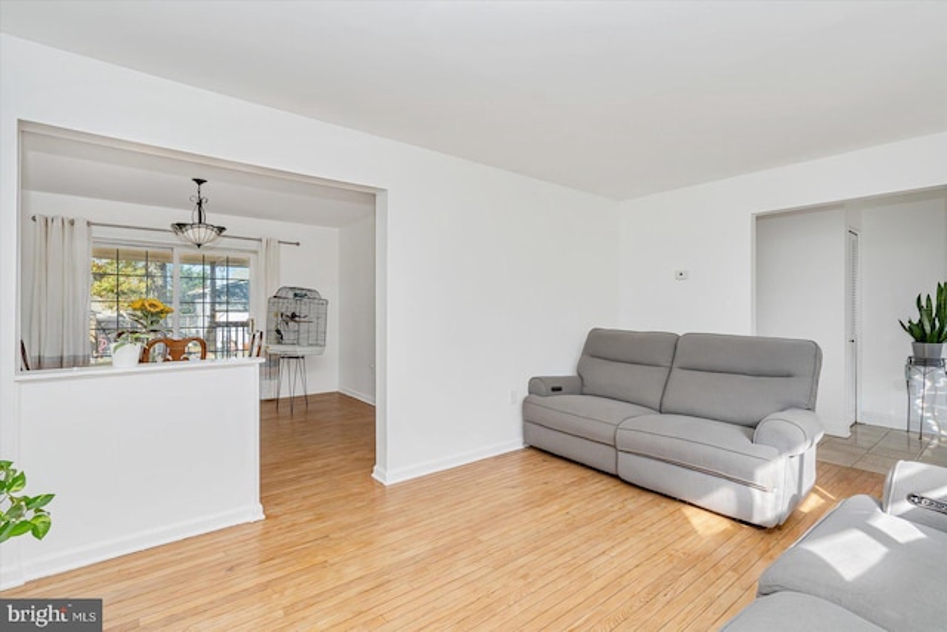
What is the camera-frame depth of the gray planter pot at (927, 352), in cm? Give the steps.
Edge pixels: (911, 350), (946, 351)
Real size parallel to the image plane ~ 31.7 cm
Size in the image = sqrt((946 - 911)**2 + (351 - 350)**2) = 35 px
Focal length ~ 460 px
Distance from the camera = focal length * real size / size in the image = 460 * 31.7 / 35 = 416.6 cm
